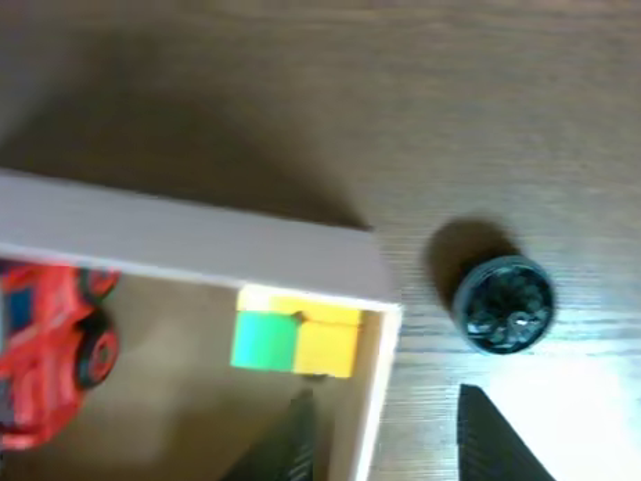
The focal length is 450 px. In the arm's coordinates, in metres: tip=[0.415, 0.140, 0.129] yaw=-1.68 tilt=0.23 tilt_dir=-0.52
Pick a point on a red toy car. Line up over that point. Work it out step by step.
Red toy car: at (42, 348)
Where the gripper would land: (351, 257)
Gap right in the picture ≈ -0.128 m
Gap up in the picture ≈ -0.026 m
Picture right, in the arm's axes = (cos(yaw), sin(yaw)) = (cos(-1.68), sin(-1.68)) = (-0.109, -0.994)
Picture up, in the arm's axes = (-sin(yaw), cos(yaw)) = (0.994, -0.109)
Move = gap right * picture right + gap up * picture up = -0.128 * (-0.109, -0.994) + (-0.026) * (0.994, -0.109) = (-0.012, 0.130) m
Target = tip + move = (0.415, 0.140) + (-0.012, 0.130) = (0.403, 0.270) m
Distance to move = sqrt((-0.012)^2 + 0.130^2) = 0.131 m
Already lined up (within 0.02 m)? 0.131 >= 0.02, so no
